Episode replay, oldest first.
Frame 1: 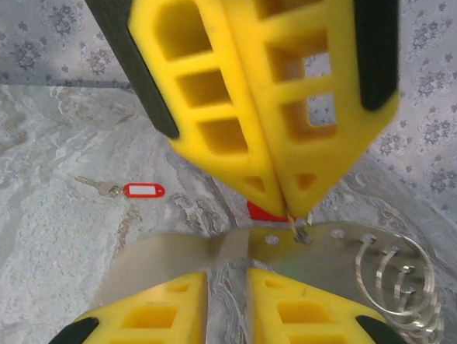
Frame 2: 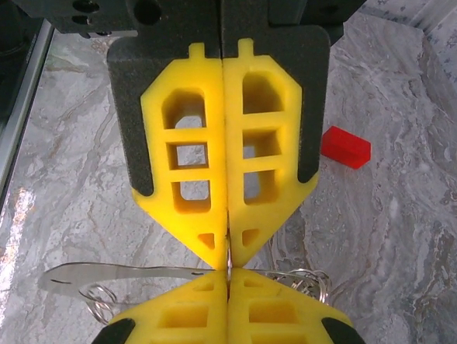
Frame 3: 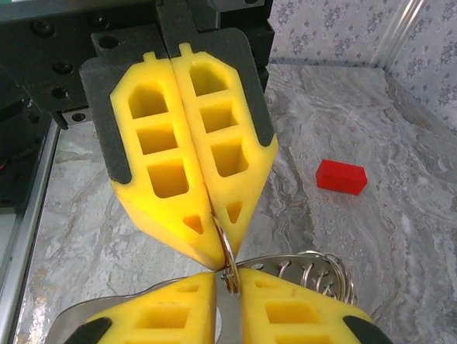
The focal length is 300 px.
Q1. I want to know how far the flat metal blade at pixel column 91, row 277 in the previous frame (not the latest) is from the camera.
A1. 0.263 meters

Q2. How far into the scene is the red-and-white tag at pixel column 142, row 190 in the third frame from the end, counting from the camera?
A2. 0.360 meters

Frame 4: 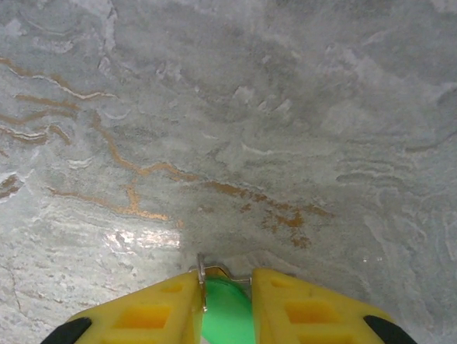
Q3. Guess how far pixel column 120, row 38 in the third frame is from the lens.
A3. 0.093 meters

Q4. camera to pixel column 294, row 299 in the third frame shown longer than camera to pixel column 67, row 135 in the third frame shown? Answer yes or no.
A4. No

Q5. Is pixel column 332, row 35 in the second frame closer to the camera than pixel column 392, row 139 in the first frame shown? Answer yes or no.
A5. Yes

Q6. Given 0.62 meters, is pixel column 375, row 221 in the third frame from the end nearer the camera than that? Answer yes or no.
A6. Yes

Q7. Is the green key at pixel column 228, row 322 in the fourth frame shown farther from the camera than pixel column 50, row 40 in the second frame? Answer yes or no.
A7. No

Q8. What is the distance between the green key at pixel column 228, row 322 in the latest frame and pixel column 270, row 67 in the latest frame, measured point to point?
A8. 0.080 meters

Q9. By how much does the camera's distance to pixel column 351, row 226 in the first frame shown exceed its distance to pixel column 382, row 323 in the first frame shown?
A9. 0.352 meters

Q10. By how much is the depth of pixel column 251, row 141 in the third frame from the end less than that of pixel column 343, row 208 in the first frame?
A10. 0.355 meters

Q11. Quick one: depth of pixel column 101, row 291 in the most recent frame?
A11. 0.109 meters

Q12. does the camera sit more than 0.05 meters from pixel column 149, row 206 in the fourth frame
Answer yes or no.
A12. Yes

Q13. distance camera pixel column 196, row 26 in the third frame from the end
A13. 0.070 meters

